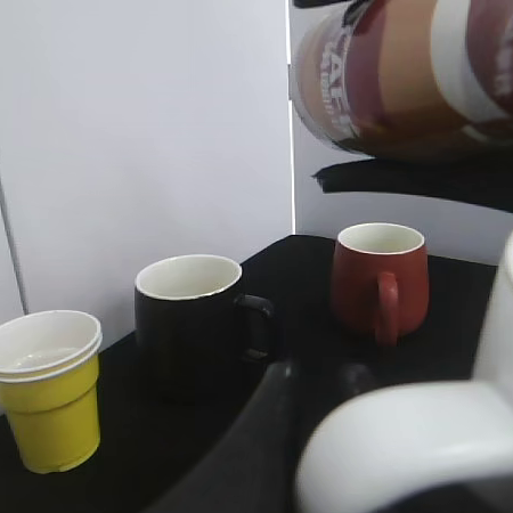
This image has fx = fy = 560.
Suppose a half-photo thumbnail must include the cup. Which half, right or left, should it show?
left
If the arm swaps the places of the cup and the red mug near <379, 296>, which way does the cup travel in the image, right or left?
right
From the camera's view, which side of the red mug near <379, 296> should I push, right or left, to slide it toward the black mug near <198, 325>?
right
